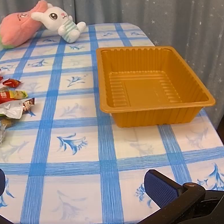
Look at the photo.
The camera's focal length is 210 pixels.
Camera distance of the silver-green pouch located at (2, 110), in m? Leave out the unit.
0.414

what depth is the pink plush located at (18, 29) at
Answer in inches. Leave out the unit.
27.1

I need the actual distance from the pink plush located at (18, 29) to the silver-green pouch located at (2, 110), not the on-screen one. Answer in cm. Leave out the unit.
42.0

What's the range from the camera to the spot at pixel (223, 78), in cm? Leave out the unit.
119.3

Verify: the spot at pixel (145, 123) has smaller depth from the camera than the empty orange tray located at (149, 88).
yes

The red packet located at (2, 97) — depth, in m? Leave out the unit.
0.450

